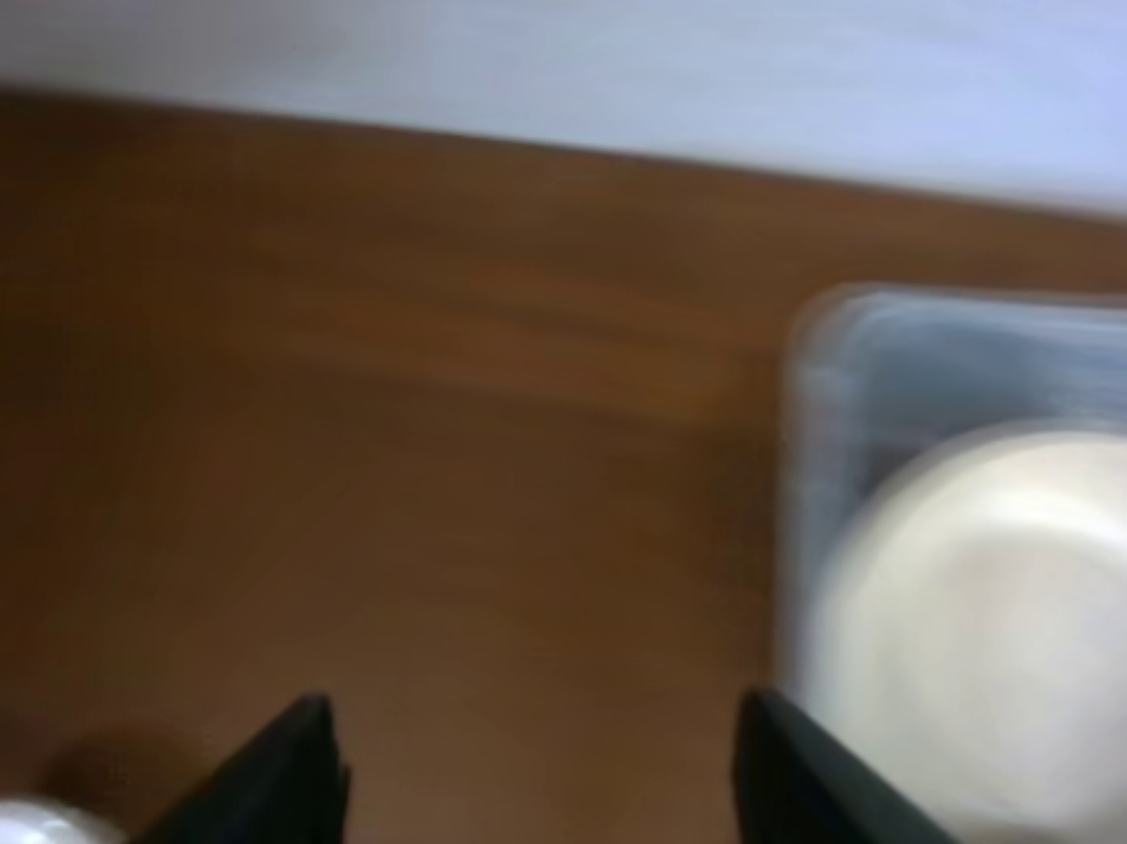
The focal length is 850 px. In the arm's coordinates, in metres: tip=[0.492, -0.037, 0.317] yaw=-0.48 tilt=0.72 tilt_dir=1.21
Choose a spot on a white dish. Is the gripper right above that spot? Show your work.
White dish: at (1091, 666)
Going straight down, the gripper lands at: (613, 679)
Error right in the picture ≈ 0.208 m
Error up in the picture ≈ 0.008 m
Picture right, in the arm's axes = (cos(yaw), sin(yaw)) = (cos(-0.48), sin(-0.48)) = (0.887, -0.462)
Picture up, in the arm's axes = (-sin(yaw), cos(yaw)) = (0.462, 0.887)
Move = error right · picture right + error up · picture up = 0.208 · (0.887, -0.462) + 0.008 · (0.462, 0.887) = (0.188, -0.089) m
Goal = tip + move = (0.492, -0.037) + (0.188, -0.089) = (0.680, -0.126) m
Distance to move = √(0.188² + (-0.089)²) = 0.208 m
Lined up (within 0.02 m)? 0.208 ≥ 0.02, so no
